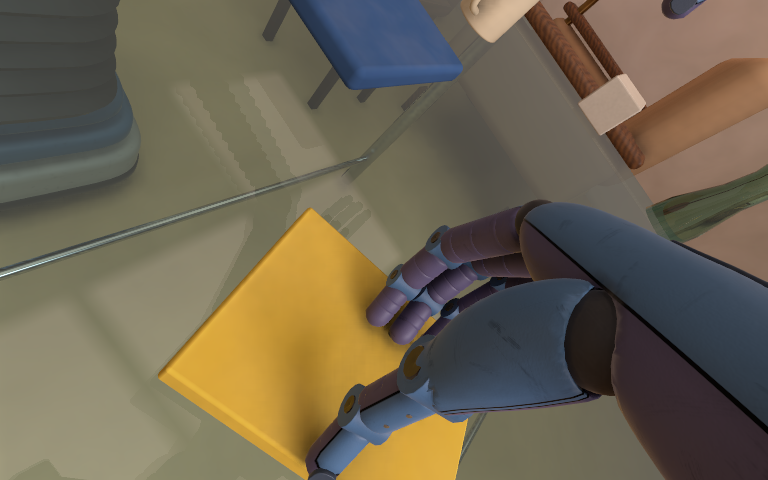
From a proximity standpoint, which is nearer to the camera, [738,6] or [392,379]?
[392,379]

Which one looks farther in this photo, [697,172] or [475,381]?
[697,172]

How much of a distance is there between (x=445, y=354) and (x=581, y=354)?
0.037 meters

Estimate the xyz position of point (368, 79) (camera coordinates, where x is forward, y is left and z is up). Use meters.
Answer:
(0.313, 0.013, 0.134)

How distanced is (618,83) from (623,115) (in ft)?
0.219

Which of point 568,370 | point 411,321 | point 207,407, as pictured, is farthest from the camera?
point 411,321

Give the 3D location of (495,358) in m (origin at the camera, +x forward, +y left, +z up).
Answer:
(0.089, -0.026, -0.028)

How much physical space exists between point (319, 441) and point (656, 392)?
12.3 centimetres

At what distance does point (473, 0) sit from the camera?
0.553 m

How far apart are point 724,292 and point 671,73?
326.0 centimetres

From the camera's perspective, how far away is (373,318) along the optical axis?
0.195 meters

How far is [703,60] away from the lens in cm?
238.9

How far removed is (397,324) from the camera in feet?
0.658

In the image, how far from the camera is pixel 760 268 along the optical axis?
2.590m

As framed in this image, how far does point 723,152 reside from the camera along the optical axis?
248.9cm

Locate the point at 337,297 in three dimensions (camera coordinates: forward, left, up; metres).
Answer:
(0.200, 0.025, -0.031)

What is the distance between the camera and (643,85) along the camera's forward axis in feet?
8.547

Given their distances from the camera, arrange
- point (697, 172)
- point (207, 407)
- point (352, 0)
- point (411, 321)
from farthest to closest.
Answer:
point (697, 172) → point (352, 0) → point (411, 321) → point (207, 407)

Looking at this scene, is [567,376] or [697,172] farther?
[697,172]

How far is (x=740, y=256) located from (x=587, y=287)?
11.612ft

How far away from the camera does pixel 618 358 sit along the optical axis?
0.231 feet

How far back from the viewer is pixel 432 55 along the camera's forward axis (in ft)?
1.305

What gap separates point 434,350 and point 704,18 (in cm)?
327.5
